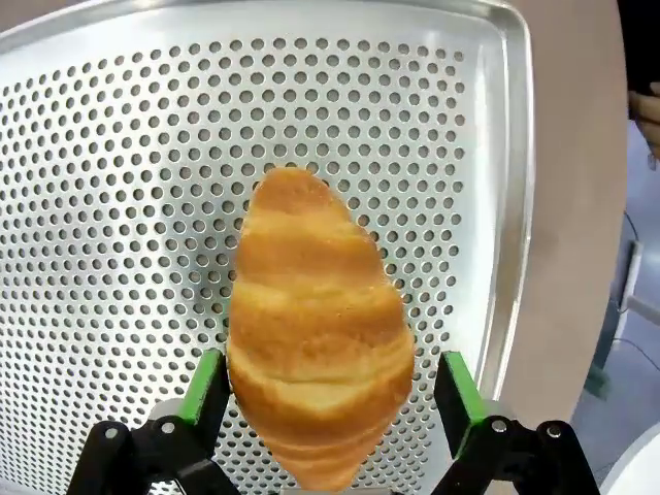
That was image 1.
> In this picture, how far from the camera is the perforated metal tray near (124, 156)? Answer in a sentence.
That's 129 mm.
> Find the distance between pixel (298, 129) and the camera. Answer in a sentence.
I'd estimate 136 mm.
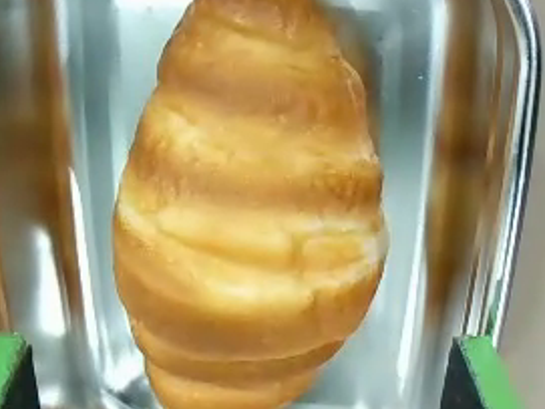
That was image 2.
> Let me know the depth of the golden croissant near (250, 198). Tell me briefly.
Somewhere near 159 mm.
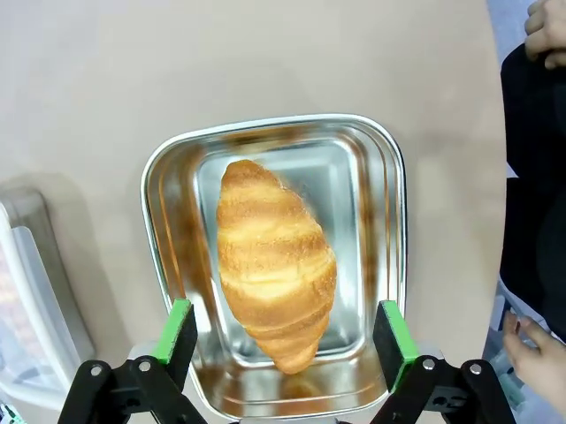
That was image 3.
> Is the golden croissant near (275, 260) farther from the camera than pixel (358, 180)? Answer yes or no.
No
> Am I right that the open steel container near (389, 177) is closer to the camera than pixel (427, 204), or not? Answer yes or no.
Yes
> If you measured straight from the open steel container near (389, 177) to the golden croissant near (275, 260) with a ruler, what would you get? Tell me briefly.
roughly 72 mm
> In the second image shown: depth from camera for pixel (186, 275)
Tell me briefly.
161 mm, roughly.
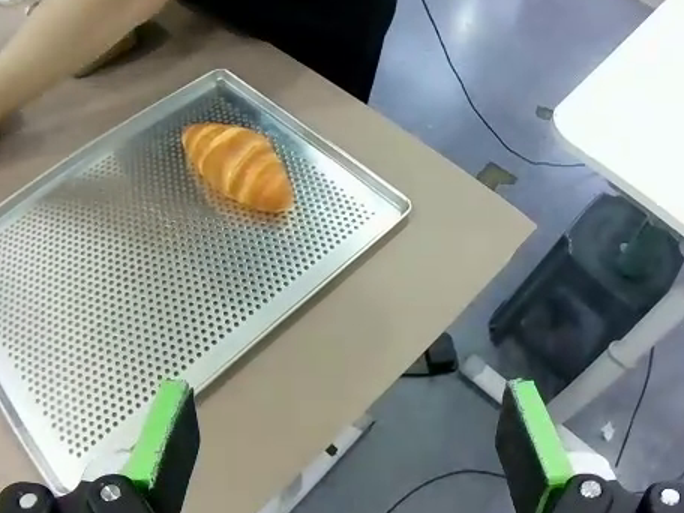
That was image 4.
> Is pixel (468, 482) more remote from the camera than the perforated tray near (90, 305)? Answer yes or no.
Yes
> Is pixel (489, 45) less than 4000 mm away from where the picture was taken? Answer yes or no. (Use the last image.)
Yes
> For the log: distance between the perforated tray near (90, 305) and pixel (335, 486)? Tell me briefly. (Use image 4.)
Estimated: 907 mm.
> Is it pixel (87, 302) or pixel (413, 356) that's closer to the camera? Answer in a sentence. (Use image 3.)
Pixel (413, 356) is the nearer one.
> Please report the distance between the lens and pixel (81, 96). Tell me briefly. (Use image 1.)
119 mm.
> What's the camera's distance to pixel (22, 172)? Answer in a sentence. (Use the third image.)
Pixel (22, 172) sits about 199 mm away.
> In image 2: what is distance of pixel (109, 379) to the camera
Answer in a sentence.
I'd estimate 233 mm.
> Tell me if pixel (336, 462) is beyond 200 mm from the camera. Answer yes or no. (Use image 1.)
No
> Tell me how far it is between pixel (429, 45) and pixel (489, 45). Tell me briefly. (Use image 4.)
Just about 276 mm.
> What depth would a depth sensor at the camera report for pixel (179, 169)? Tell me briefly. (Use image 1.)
134 mm or so.
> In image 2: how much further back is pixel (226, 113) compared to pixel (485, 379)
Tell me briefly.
Roughly 38 mm.
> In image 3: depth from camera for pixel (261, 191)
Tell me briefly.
169 mm or so.
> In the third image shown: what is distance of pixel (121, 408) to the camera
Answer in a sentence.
That's 85 mm.
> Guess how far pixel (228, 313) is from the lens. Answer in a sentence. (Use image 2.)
The depth is 163 mm.
